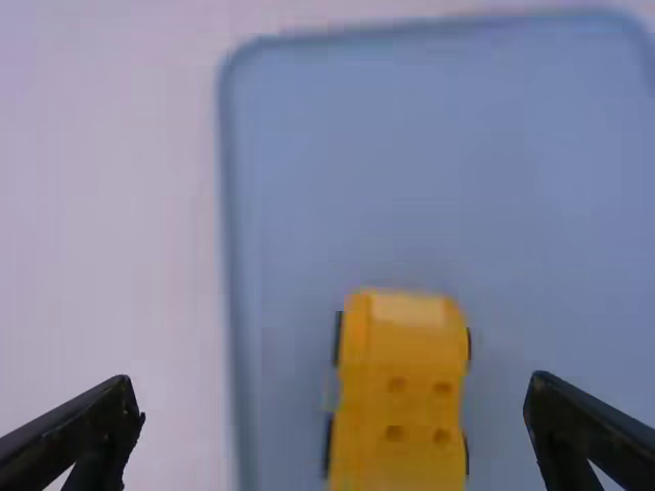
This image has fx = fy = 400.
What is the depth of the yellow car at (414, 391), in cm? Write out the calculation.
True span ≈ 4.6 cm
Opposite edges: (341, 390), (461, 393)
Apparent span = √((461 − 341)² + (393 − 390)²) = 120 px
Depth = focal length × true span ÷ apparent span = 400 × 4.6 ÷ 120 = 15.3 cm
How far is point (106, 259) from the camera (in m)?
0.229
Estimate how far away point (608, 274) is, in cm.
21.9
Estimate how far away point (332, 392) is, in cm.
20.6
